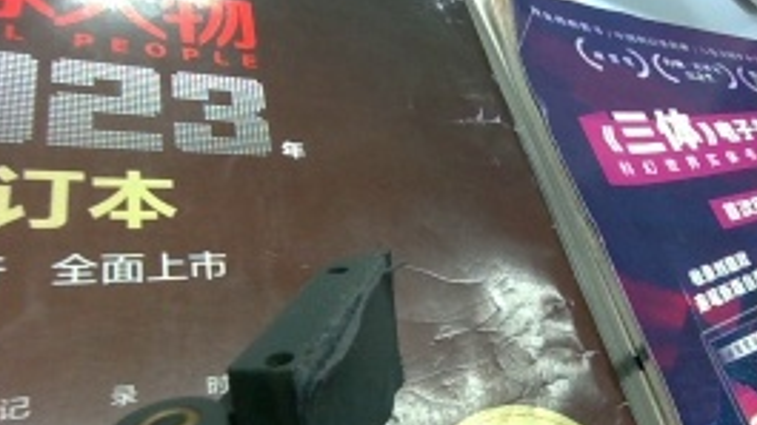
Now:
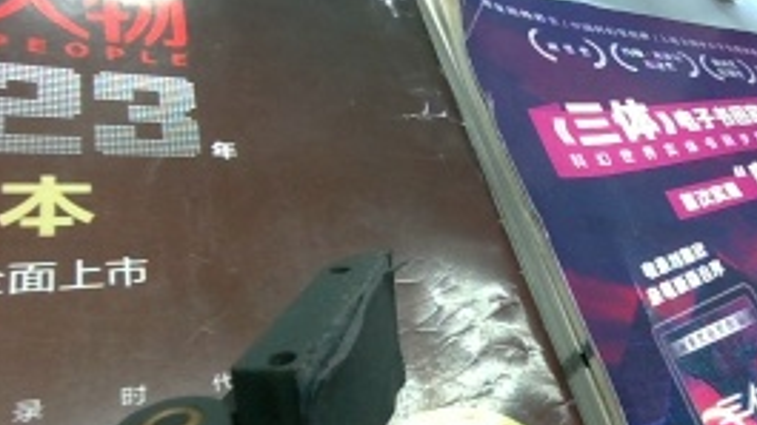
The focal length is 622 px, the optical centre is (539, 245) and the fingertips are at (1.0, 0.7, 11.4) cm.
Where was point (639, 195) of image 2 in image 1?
[684, 204]
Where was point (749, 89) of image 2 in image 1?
out of view
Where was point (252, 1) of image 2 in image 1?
[315, 5]
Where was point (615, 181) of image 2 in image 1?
[661, 189]
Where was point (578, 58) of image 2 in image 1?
[622, 67]
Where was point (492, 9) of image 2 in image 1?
[541, 18]
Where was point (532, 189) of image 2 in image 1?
[586, 195]
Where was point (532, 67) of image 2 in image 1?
[580, 75]
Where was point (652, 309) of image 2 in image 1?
[700, 315]
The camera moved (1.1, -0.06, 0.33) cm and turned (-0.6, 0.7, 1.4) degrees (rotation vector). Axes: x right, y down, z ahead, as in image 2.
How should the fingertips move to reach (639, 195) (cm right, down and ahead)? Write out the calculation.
In image 1: (684, 204)
Lens distortion: small
Corrected for the turn = (684, 204) rotated by (0.6, -0.7, -1.4) degrees = (675, 194)
Parallax in x = 675 - 639 = 36 px
Pixels from centre = 675 - 539 = 136 px
Depth = (focal length * move right - pixels from centre * move ahead) / parallax = (622 * 1.1 - 136 * 0.33) / 36 = (684.2 - 44.88) / 36 = 639.32 / 36 = 17.8 cm
Right of the camera = (x - centre x) * depth / focal length = (639 - 539) * 17.8 / 622 = 2.9 cm
Down from the camera = (y - centre y) * depth / focal length = (195 - 245) * 17.8 / 622 = -1.4 cm
From the fingertips = (right, down, depth) - fingertips = (2.9, -1.4, 17.8) - (1.0, 0.7, 11.4) = (1.9, -2.1, 6.4) cm
Is that point where the fingertips would close? no
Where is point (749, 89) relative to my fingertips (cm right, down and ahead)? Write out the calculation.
In image 1: out of view, so can't triangulate
Depth: about 23.5 cm
Right of the camera = (x - centre x) * depth / focal length = (749 - 539) * 23.5 / 622 = 7.9 cm
Down from the camera = (y - centre y) * depth / focal length = (89 - 245) * 23.5 / 622 = -5.9 cm
From the fingertips = (right, down, depth) - fingertips = (7.9, -5.9, 23.5) - (1.0, 0.7, 11.4) = (6.9, -6.6, 12.1) cm
Is that point where the fingertips would close? no
